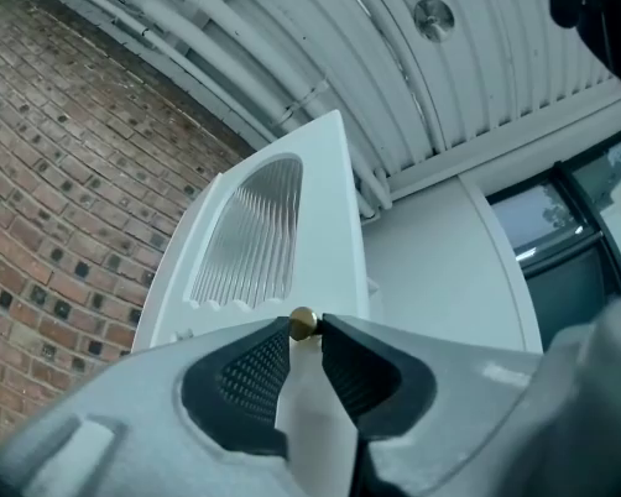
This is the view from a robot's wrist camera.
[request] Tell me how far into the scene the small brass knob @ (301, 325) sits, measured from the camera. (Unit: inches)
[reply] 4.6
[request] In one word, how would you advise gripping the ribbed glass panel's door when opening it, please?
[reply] Gently
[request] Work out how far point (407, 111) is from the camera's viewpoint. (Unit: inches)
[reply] 40.6
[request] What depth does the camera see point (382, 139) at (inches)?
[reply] 48.9
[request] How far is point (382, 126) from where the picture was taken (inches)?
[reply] 45.4
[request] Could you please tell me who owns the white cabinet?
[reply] The photo can't tell me that.
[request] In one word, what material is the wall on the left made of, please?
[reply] Brick
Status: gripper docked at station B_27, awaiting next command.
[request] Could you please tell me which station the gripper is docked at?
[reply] Station B_27
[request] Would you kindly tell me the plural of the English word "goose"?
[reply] The plural is "geese".
